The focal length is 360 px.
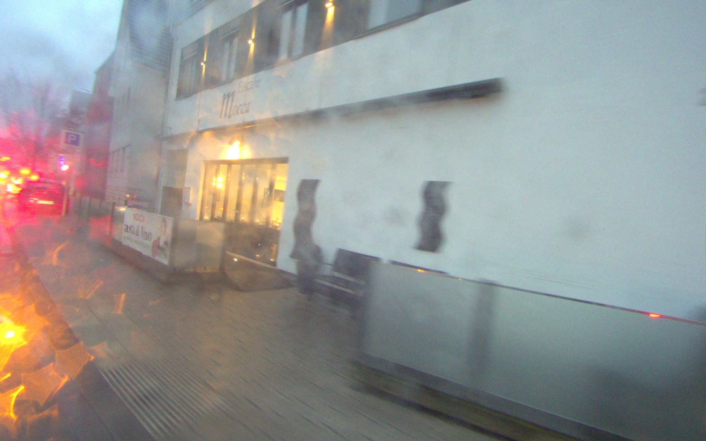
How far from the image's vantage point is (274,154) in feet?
27.1

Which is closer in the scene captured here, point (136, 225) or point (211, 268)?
point (211, 268)

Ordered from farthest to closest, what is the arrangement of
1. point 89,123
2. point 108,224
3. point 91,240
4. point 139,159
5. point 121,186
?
point 89,123, point 121,186, point 139,159, point 91,240, point 108,224

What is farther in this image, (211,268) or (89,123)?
(89,123)

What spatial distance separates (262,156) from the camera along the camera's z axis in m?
8.61

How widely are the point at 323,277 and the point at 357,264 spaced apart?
89 cm

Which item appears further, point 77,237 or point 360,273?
point 77,237

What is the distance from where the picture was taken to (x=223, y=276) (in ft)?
22.0

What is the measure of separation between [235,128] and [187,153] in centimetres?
451

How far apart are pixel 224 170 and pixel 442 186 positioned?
8.98 meters

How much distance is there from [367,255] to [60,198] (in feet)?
51.8

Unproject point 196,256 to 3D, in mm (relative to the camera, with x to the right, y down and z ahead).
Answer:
(-2802, 451, 6453)

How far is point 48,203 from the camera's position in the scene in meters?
15.8

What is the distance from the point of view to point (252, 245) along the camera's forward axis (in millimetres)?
8950

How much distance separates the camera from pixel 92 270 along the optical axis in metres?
6.79

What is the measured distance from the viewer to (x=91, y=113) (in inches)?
1128

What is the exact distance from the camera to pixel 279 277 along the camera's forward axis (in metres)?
7.58

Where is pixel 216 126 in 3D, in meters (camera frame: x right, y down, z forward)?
(-3.96, -2.87, 10.36)

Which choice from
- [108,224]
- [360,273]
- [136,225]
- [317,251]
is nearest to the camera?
[360,273]

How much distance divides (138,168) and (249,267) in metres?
12.8

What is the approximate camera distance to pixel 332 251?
22.3 feet

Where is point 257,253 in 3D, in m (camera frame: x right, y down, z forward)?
(-2.34, 0.53, 8.80)

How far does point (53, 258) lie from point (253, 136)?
15.8 ft
